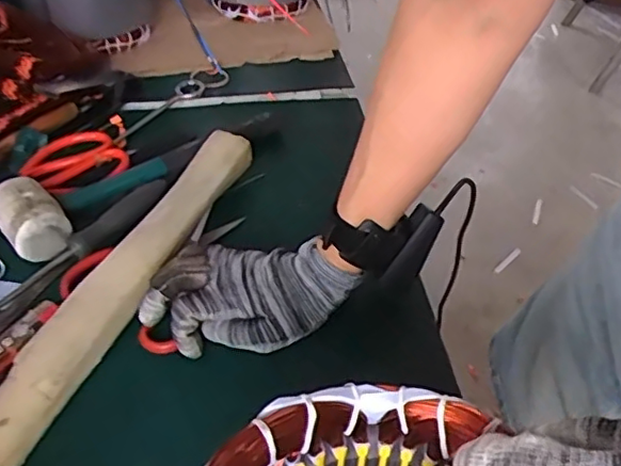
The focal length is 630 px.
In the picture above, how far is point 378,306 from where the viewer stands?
49.6 centimetres

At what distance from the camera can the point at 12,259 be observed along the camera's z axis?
0.528 metres

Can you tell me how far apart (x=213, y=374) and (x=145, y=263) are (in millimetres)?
103

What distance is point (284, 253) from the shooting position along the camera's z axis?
1.642ft

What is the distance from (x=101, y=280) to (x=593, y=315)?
34.7 cm

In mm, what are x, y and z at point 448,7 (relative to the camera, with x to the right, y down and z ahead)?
(76, -124, 344)

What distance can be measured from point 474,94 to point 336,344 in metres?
0.221

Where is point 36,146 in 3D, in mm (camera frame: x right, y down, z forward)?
(-269, -85, 617)

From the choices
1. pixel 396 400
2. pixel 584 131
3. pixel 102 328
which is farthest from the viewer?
pixel 584 131

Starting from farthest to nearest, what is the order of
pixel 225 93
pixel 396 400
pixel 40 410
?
pixel 225 93, pixel 40 410, pixel 396 400

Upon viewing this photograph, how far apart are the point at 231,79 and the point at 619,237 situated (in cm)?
47.2

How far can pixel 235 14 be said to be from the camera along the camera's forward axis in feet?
2.781

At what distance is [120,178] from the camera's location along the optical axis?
22.40 inches

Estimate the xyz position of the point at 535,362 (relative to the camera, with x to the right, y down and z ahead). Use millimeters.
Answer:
(183, 105, 515)

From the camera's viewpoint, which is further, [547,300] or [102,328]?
[547,300]

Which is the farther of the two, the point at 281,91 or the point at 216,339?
the point at 281,91

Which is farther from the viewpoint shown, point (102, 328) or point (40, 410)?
point (102, 328)

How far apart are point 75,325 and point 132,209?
0.481 ft

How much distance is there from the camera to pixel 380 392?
0.248 meters

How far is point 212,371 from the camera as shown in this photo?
1.519 feet

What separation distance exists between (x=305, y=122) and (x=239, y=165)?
0.128m

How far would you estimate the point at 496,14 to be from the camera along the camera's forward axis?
1.102 feet

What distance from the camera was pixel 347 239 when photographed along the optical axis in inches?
17.25
